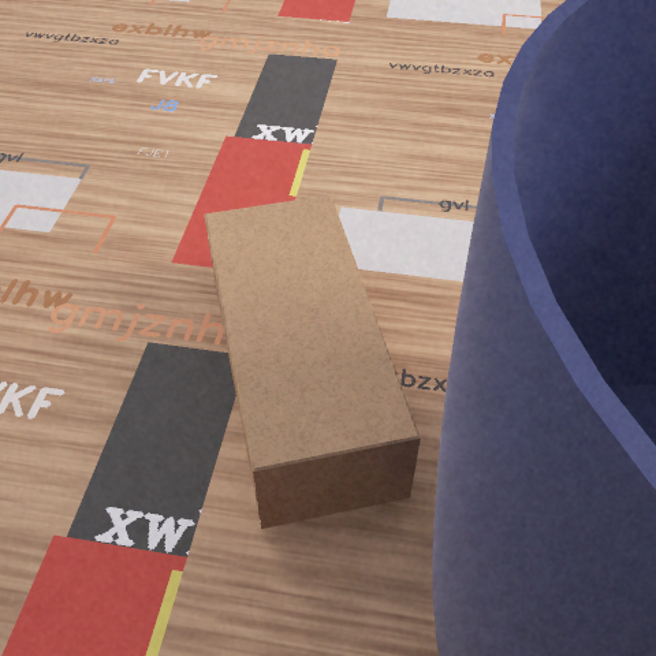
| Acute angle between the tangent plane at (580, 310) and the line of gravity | 4° |
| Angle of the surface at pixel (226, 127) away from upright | 90° |
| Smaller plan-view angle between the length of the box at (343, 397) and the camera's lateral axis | 77° |
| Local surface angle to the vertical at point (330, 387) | 90° |
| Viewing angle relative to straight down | 41° |
